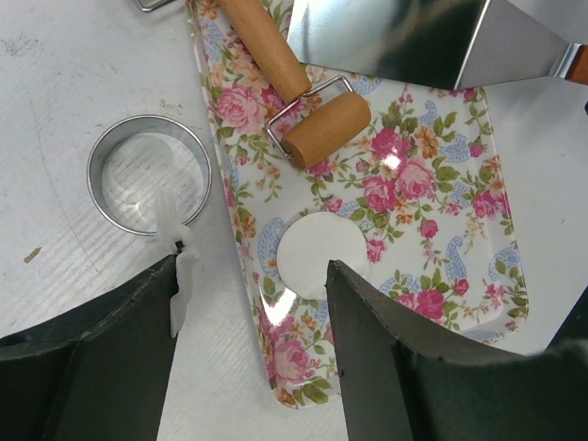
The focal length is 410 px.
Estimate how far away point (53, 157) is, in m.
0.253
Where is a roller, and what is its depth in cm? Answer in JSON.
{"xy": [330, 127], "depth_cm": 26.6}
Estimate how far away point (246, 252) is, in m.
0.277
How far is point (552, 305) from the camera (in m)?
0.341
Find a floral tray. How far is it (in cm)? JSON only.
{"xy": [413, 181], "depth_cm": 31.0}
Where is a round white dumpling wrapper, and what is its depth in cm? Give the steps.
Position in the image: (321, 238)
Edges: (279, 276), (361, 232)
Size in pixels = √((361 - 279)² + (276 - 232)²) = 93 px
Actual size ≈ 6.7 cm
Depth = focal length × actual size / size in pixels = 410 × 6.7 / 93 = 29.5 cm
